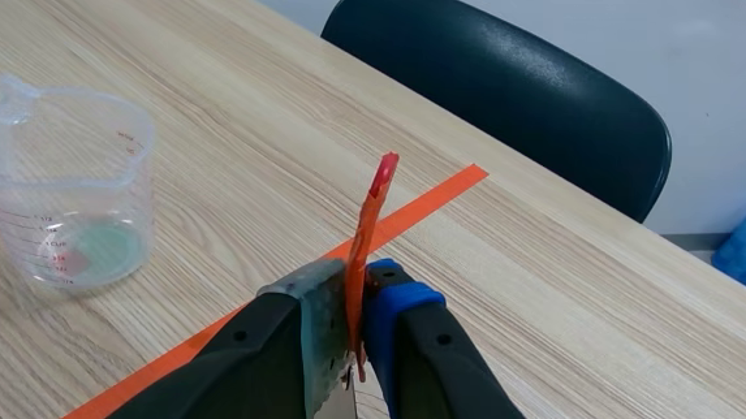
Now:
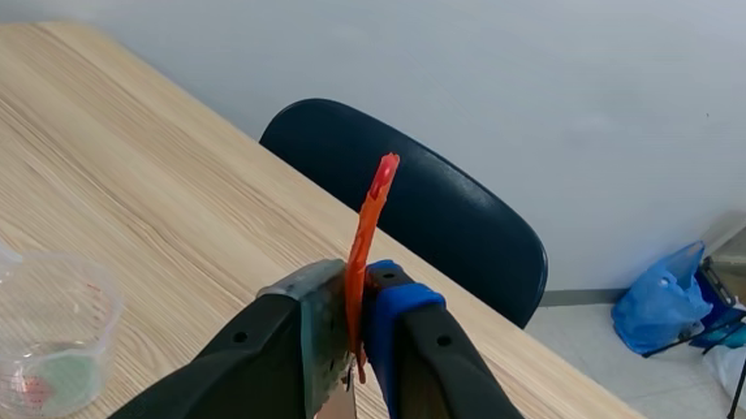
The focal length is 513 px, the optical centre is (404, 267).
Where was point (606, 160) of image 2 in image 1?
[712, 74]
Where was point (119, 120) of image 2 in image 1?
[168, 13]
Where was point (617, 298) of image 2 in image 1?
[718, 244]
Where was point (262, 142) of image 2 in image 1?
[324, 35]
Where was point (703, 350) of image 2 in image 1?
out of view
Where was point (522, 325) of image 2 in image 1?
[641, 219]
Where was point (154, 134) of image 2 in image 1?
[206, 26]
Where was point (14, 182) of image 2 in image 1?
[56, 66]
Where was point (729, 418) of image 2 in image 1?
out of view
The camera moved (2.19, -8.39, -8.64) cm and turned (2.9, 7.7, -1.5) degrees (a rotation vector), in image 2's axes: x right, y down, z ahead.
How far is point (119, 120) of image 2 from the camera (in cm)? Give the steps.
Same point in image 1: (168, 13)
Lens distortion: small
Without the rotation = (168, 13) rotated by (-2.9, -7.7, 1.5) degrees = (93, 20)
Disparity in y = 20 - 120 = -100 px
Pixels from centre = 20 - 267 = -247 px
Depth = (focal length * move down - pixels from centre * move ahead) / disparity = (513 * (-8.39) - (-247) * (-8.64)) / (-100) = (-4304.07 - 2134.08) / (-100) = -6438.15 / (-100) = 64.4 cm
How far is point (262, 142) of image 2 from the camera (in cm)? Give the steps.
Same point in image 1: (324, 35)
Lens distortion: small
Without the rotation = (324, 35) rotated by (-2.9, -7.7, 1.5) degrees = (260, 56)
Disparity in y = 56 - 142 = -86 px
Pixels from centre = 56 - 267 = -211 px
Depth = (focal length * move down - pixels from centre * move ahead) / disparity = (513 * (-8.39) - (-211) * (-8.64)) / (-86) = (-4304.07 - 1823.04) / (-86) = -6127.11 / (-86) = 71.2 cm
